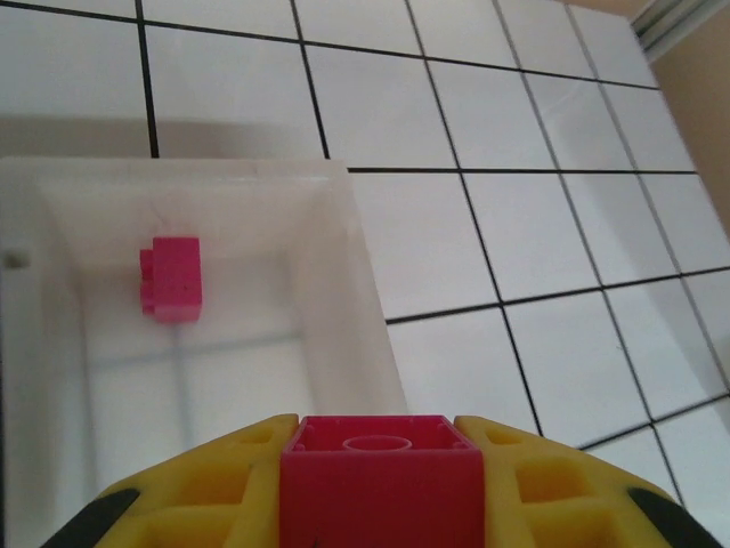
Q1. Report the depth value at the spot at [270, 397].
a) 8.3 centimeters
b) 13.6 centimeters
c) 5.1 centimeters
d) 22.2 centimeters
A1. d)

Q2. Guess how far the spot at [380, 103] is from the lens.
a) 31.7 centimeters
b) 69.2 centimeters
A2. a)

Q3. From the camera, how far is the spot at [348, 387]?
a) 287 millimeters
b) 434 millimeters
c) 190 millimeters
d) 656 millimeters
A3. c)

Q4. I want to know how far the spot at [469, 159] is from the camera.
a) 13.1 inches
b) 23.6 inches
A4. a)

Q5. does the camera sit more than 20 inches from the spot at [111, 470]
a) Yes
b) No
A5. b)

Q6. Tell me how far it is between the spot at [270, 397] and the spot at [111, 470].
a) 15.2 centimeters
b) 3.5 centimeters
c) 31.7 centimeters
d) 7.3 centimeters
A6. d)

